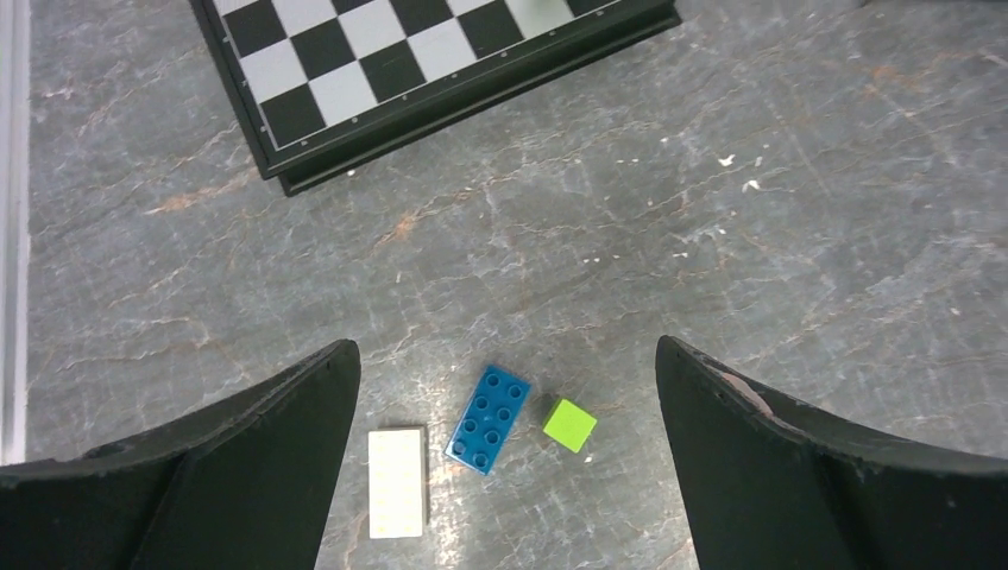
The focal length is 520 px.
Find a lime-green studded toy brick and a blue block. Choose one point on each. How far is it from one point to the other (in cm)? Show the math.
Lime-green studded toy brick: pixel (568, 426), depth ≈ 31.3 cm
Blue block: pixel (502, 391), depth ≈ 33.1 cm
Offset across the image ≈ 4.5 cm
Depth offset = 33.1 - 31.3 = 1.8 cm
Straight-line distance = √(offset across the image² + depth offset²) = √(4.5² + 1.8²) = 4.8 cm
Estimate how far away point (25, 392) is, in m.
0.343
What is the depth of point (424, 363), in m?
0.344
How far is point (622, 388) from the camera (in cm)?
34.0
